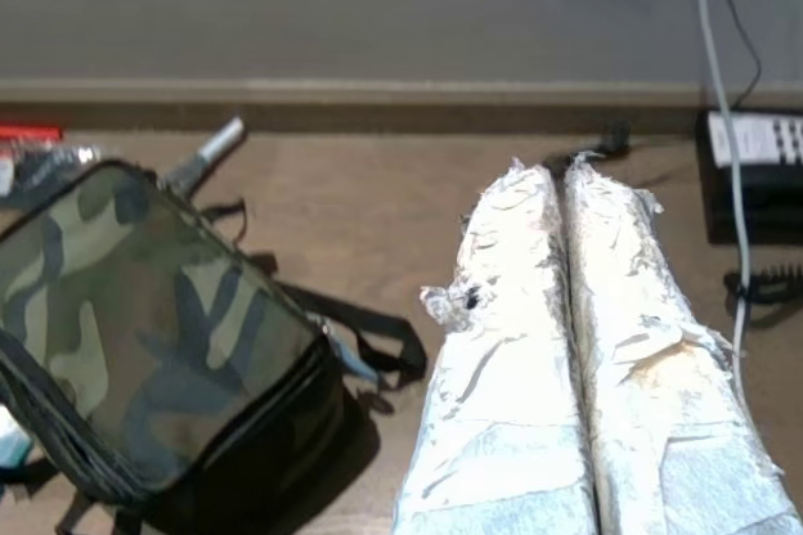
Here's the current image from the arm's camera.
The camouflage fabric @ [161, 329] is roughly 18.2 centimetres across.
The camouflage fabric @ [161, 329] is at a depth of 68.6 centimetres.
